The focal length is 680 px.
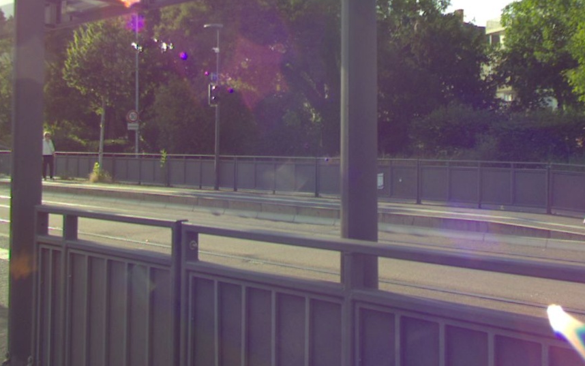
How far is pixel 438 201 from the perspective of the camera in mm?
14763

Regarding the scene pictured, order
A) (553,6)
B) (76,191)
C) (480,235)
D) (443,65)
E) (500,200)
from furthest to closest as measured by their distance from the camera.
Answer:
(443,65), (553,6), (76,191), (500,200), (480,235)

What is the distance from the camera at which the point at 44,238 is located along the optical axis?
11.2m

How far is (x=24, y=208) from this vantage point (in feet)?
55.8

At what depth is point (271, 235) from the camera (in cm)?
1189

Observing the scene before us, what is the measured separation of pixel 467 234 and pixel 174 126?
2207cm

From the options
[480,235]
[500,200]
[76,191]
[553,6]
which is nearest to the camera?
[480,235]

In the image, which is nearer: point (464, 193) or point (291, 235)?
point (291, 235)

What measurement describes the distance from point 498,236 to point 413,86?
20.9m

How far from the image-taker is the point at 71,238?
36.8 feet

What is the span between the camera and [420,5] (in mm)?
39042

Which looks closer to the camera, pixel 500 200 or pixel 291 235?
pixel 291 235

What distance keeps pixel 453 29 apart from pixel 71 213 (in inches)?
915

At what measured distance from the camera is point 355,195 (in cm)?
1622

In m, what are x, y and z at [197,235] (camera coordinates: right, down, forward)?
(-1.64, 0.87, 11.82)

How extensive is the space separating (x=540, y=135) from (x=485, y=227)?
45.4 feet

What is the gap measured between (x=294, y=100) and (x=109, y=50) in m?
12.1

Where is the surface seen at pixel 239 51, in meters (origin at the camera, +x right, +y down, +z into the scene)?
(-2.22, -5.31, 27.90)

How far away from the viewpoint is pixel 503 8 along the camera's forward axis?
114 feet

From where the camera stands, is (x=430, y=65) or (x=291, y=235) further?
(x=430, y=65)

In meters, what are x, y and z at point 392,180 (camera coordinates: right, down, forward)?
(2.26, -0.05, 15.54)

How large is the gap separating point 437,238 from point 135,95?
31.3 metres

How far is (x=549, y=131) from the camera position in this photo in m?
23.8
